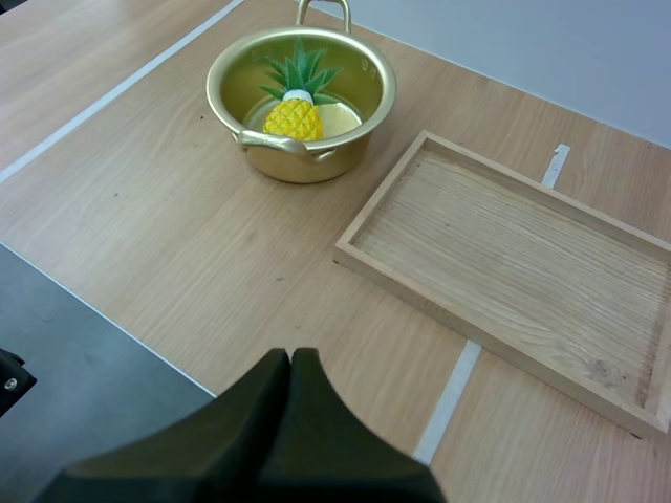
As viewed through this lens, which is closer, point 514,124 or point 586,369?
point 586,369

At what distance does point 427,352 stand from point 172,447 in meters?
0.27

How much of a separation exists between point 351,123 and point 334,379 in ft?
0.85

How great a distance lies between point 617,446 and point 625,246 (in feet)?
0.55

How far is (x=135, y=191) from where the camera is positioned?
0.38 metres

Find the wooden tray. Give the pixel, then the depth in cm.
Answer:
(503, 241), 35.3 cm

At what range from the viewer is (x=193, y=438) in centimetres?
6.4

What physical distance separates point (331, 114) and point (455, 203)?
6.37 inches

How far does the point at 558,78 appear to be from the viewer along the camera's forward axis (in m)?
0.43

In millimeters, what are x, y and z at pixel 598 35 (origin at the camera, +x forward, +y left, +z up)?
(386, -249, 212)

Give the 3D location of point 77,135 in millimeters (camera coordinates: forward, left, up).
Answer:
(409, 265, 122)

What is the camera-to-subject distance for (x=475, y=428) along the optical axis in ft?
0.93

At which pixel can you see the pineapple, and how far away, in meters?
[295, 117], 0.359 meters

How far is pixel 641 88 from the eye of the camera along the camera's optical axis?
400 millimetres

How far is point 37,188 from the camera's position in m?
0.38

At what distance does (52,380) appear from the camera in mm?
996

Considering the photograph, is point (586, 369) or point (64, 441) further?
point (64, 441)

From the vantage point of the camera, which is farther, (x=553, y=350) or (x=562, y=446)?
(x=553, y=350)

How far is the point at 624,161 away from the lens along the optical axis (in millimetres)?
415
